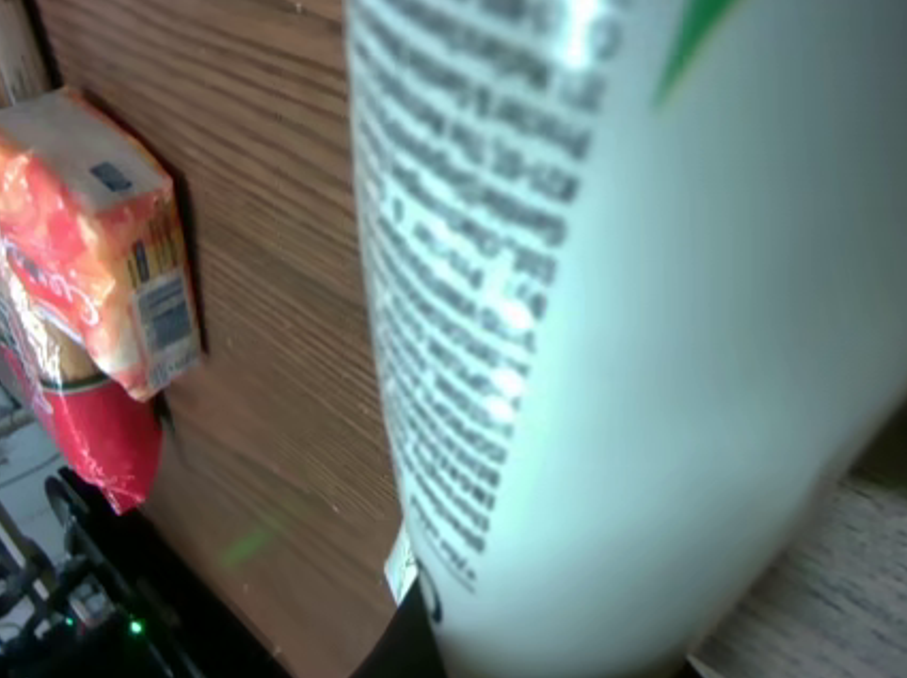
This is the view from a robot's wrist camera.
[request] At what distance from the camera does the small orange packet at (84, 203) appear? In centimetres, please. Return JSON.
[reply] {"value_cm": 16.2}
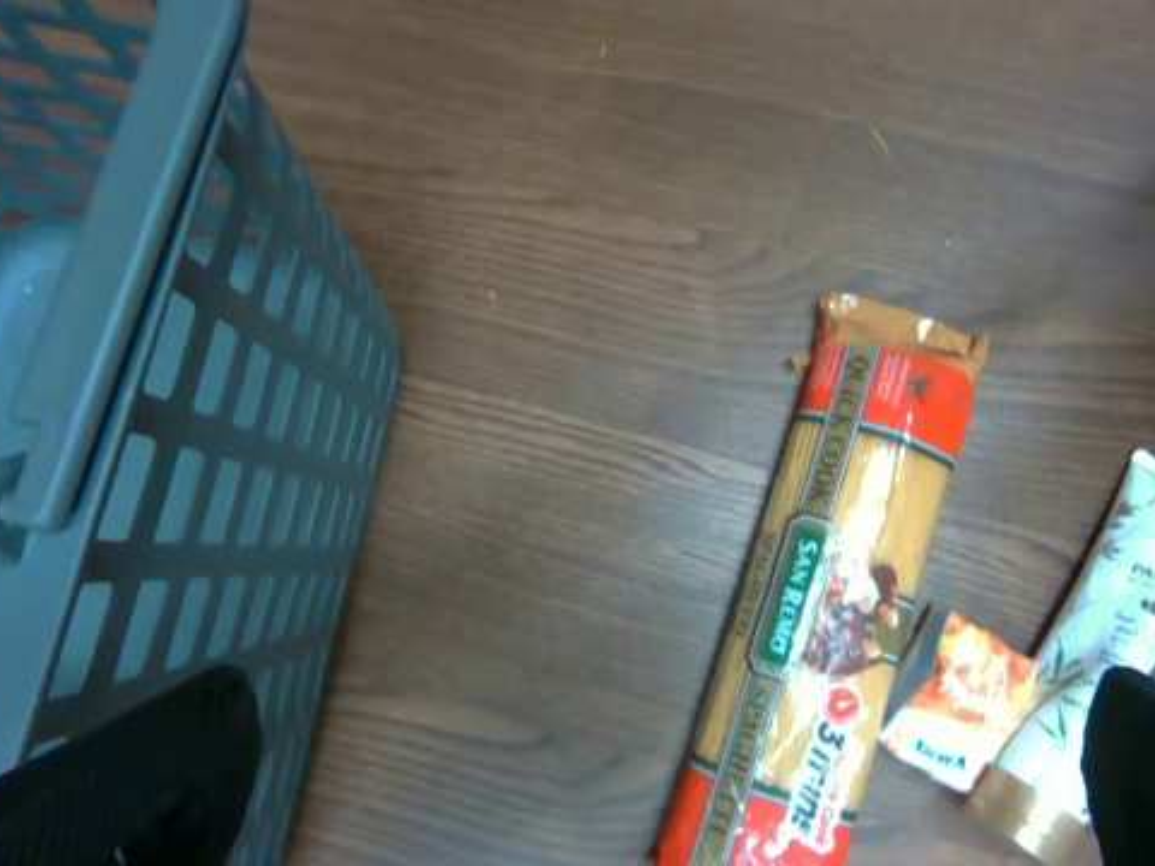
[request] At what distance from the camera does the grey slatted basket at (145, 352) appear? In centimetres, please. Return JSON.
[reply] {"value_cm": 16.3}
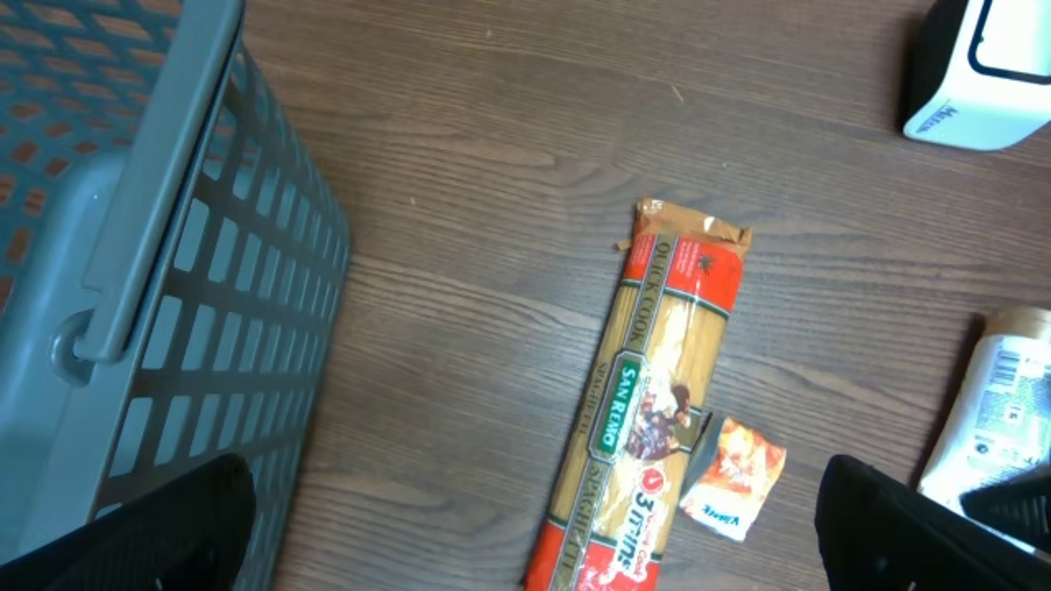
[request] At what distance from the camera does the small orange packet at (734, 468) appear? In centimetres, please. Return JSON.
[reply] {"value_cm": 37.1}
